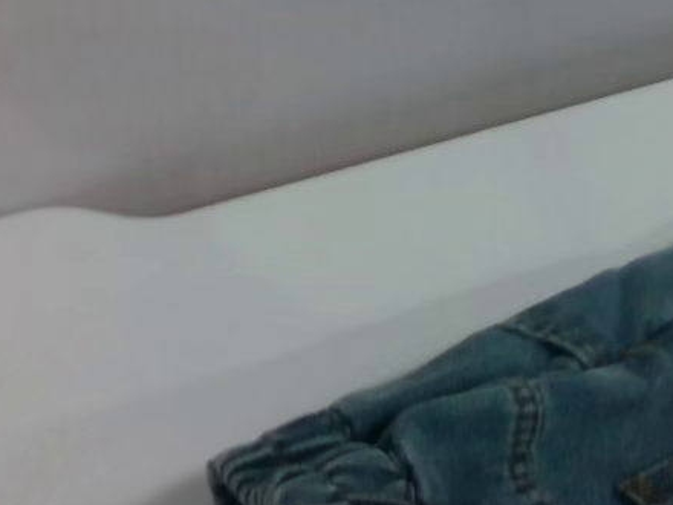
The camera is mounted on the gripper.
depth reading for the grey wall seen at x=248, y=3 (cm) = 35.8
depth at the spot at pixel x=413, y=158 (cm) = 43.5
the spot at pixel x=165, y=201 distance to camera (cm) = 42.9
closer one (the spot at pixel x=586, y=193, the spot at pixel x=152, y=401) = spot at pixel x=152, y=401
lens-to-spot at pixel x=565, y=72 distance (cm) = 46.8
depth at the spot at pixel x=6, y=374 (cm) = 35.6
depth to the spot at pixel x=459, y=256 (cm) = 39.9
